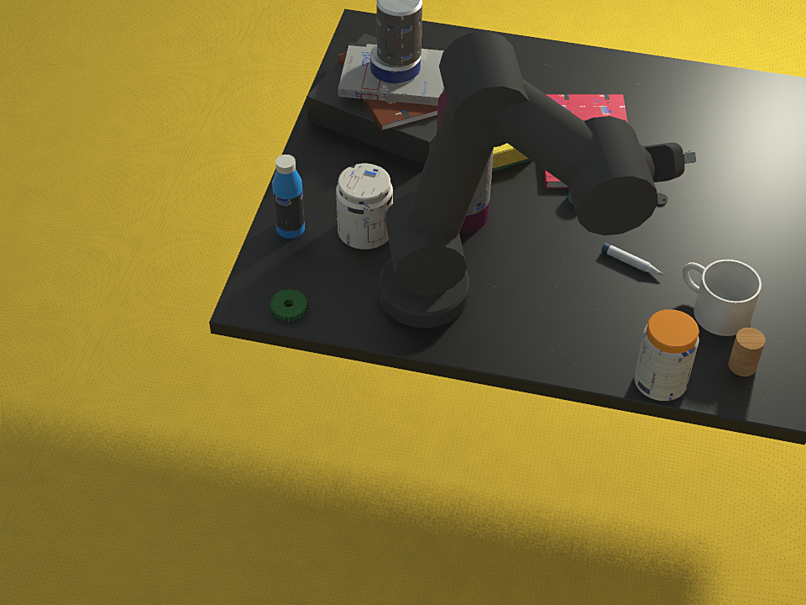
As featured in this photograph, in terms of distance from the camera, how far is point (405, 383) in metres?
2.88

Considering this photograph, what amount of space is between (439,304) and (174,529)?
0.90 meters

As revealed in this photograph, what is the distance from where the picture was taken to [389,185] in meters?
2.10

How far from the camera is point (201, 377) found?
113.74 inches

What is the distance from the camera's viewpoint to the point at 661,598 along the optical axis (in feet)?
8.37

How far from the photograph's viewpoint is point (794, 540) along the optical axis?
8.647 feet

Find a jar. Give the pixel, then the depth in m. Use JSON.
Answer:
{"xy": [363, 205], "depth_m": 2.084}

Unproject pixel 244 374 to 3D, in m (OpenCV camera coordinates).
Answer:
(-0.335, 0.152, 2.896)

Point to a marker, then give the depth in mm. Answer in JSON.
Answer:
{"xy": [629, 259], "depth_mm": 2129}

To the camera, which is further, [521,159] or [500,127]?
[521,159]

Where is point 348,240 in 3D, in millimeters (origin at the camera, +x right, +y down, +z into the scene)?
(-85, -97, 2147)

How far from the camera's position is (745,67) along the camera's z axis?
358.3 cm

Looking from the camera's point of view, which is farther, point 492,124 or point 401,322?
point 401,322

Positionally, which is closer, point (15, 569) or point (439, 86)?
point (439, 86)

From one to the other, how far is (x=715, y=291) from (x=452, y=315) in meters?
0.41

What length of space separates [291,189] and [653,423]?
1.08m

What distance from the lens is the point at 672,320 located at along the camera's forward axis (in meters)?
1.90

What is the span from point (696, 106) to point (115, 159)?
5.040 ft

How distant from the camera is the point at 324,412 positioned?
2830mm
